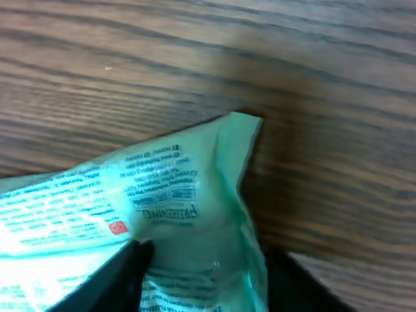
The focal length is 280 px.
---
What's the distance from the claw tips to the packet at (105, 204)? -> 0.039 metres.
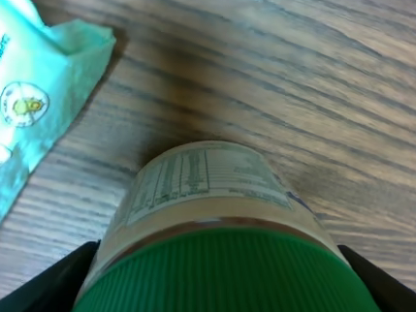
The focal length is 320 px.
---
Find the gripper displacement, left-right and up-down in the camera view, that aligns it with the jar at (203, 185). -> 0.004 metres left, then 0.031 metres up.
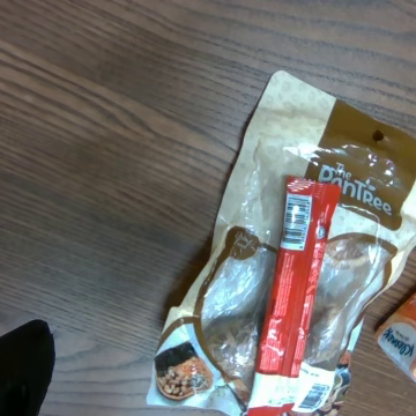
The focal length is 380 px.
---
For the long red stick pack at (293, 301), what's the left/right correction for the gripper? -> 0.030 metres right.
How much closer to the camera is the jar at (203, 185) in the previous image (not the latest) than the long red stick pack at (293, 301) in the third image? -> 0.155 metres.
